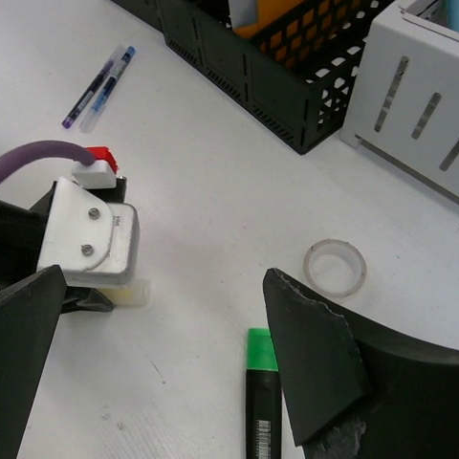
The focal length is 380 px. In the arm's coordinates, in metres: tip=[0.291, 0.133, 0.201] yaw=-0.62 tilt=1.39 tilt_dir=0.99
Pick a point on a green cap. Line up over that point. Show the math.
Green cap: at (260, 351)
Where the gripper would land: (211, 360)
Offset right in the image ≈ 0.039 m
Offset up in the image ≈ 0.003 m
Image right, in the arm's axes = (cos(yaw), sin(yaw)) = (cos(-0.62), sin(-0.62)) = (0.814, -0.581)
Image up, in the arm's axes = (-sin(yaw), cos(yaw)) = (0.581, 0.814)
Move = offset right · image right + offset up · image up = 0.039 · (0.814, -0.581) + 0.003 · (0.581, 0.814) = (0.033, -0.020) m
Goal = tip + move = (0.291, 0.133) + (0.033, -0.020) = (0.324, 0.113) m
Distance to move = √(0.033² + (-0.020)²) = 0.039 m
Lined up to begin with (within 0.02 m)? 0.039 ≥ 0.02, so no
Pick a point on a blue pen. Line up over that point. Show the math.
Blue pen: at (98, 104)
Where the gripper would land: (211, 360)
Offset right in the image ≈ -0.128 m
Offset up in the image ≈ 0.304 m
Image right, in the arm's axes = (cos(yaw), sin(yaw)) = (cos(-0.62), sin(-0.62)) = (0.814, -0.581)
Image up, in the arm's axes = (-sin(yaw), cos(yaw)) = (0.581, 0.814)
Move = offset right · image right + offset up · image up = -0.128 · (0.814, -0.581) + 0.304 · (0.581, 0.814) = (0.072, 0.322) m
Goal = tip + move = (0.291, 0.133) + (0.072, 0.322) = (0.363, 0.455) m
Distance to move = √(0.072² + 0.322²) = 0.330 m
Lined up to begin with (within 0.02 m)? 0.330 ≥ 0.02, so no
